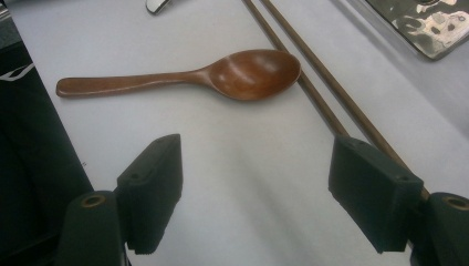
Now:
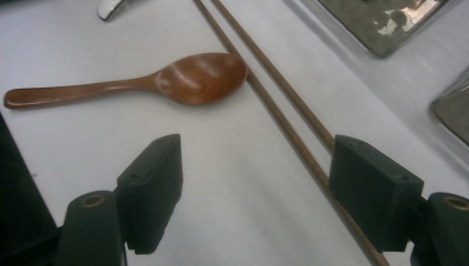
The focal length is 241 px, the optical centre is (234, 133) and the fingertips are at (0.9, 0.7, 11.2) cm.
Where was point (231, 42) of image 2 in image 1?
[280, 40]
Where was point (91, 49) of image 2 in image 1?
[139, 41]
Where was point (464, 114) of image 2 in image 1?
out of view
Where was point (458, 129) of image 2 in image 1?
out of view
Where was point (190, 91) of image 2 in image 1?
[241, 86]
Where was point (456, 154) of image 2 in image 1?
out of view
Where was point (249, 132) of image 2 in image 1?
[298, 130]
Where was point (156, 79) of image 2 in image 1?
[206, 73]
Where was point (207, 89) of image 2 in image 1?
[257, 85]
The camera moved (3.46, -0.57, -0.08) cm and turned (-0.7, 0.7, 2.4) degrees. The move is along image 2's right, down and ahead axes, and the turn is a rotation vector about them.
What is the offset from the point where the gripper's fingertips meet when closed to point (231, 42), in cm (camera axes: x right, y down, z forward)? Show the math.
Match in image 1: (280, 40)
Lens distortion: small
Without the rotation = (280, 40) rotated by (0.7, -0.7, -2.4) degrees = (273, 35)
Parallax in x = 273 − 231 = 42 px
Pixels from centre = 273 − 234 = 39 px
Depth = (focal length × move right − pixels from centre × move ahead) / parallax = (241 × 3.46 − 39 × (-0.08)) / 42 = (833.86 − (-3.12)) / 42 = 836.98 / 42 = 19.9 cm
Right of the camera = (x − centre x) × depth / focal length = (231 − 234) × 19.9 / 241 = -0.2 cm
Down from the camera = (y − centre y) × depth / focal length = (42 − 133) × 19.9 / 241 = -7.5 cm
From the fingertips = (right, down, depth) − fingertips = (-0.2, -7.5, 19.9) − (0.9, 0.7, 11.2) = (-1.1, -8.2, 8.7) cm
Between the fingers? no
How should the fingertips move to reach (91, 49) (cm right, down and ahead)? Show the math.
Match in image 1: (139, 41)
Lens distortion: small
Without the rotation = (139, 41) rotated by (0.7, -0.7, -2.4) degrees = (131, 41)
Parallax in x = 131 − 91 = 40 px
Pixels from centre = 131 − 234 = -103 px
Depth = (focal length × move right − pixels from centre × move ahead) / parallax = (241 × 3.46 − (-103) × (-0.08)) / 40 = (833.86 − 8.24) / 40 = 825.62 / 40 = 20.6 cm
Right of the camera = (x − centre x) × depth / focal length = (91 − 234) × 20.6 / 241 = -12.2 cm
Down from the camera = (y − centre y) × depth / focal length = (49 − 133) × 20.6 / 241 = -7.2 cm
From the fingertips = (right, down, depth) − fingertips = (-12.2, -7.2, 20.6) − (0.9, 0.7, 11.2) = (-13.1, -7.9, 9.4) cm
Between the fingers? no
